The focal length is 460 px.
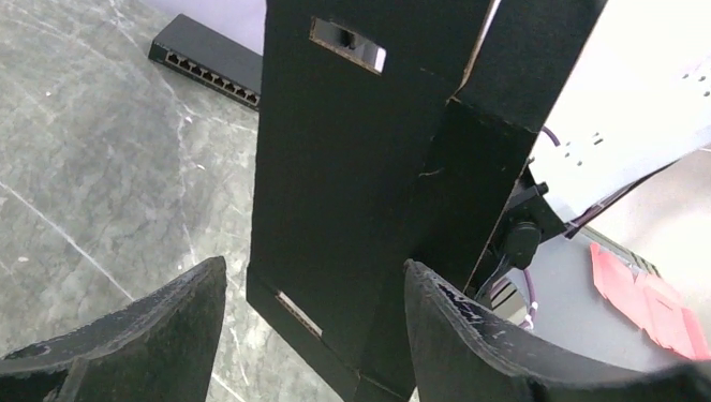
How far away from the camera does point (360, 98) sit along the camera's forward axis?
0.148 metres

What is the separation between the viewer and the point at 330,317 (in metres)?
0.192

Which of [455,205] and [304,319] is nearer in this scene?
[455,205]

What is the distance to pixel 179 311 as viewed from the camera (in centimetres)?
10.2

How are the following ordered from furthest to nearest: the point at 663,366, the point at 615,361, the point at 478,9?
the point at 663,366 → the point at 615,361 → the point at 478,9

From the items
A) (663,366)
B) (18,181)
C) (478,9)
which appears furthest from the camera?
(663,366)

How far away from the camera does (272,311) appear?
21.9 cm

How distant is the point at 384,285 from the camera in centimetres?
16.9

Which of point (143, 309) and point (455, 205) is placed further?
point (455, 205)

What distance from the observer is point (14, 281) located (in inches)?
11.54

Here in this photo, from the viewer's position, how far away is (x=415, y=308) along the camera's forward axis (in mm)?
128

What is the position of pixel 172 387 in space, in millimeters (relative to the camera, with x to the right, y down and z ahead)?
(-40, 41, 98)

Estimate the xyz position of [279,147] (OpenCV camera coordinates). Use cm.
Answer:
(-2.9, -2.1, 17.8)

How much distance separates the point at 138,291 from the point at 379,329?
23.4 cm

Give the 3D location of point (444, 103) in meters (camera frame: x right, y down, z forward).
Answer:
(0.025, -0.027, 0.132)

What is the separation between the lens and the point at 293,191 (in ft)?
0.597

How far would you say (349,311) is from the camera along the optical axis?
18.4 centimetres

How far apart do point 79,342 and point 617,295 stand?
83.3 centimetres

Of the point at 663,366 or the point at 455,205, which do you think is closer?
the point at 455,205

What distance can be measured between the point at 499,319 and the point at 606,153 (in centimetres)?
40.5

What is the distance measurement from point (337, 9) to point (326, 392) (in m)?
0.305

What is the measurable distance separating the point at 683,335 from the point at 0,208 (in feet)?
3.128

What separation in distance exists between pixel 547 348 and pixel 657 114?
427mm
